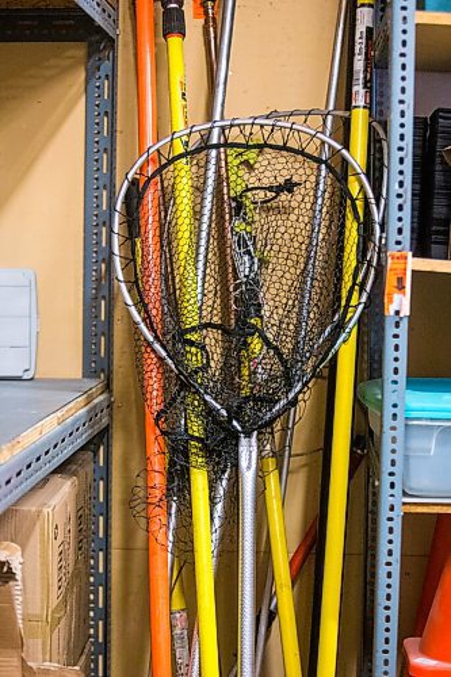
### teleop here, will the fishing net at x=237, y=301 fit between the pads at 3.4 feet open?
Yes

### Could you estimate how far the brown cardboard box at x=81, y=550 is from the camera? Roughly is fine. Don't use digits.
Seven feet

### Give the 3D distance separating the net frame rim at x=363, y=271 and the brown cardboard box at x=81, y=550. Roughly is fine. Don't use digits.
Two feet

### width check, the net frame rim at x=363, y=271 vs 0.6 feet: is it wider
Yes

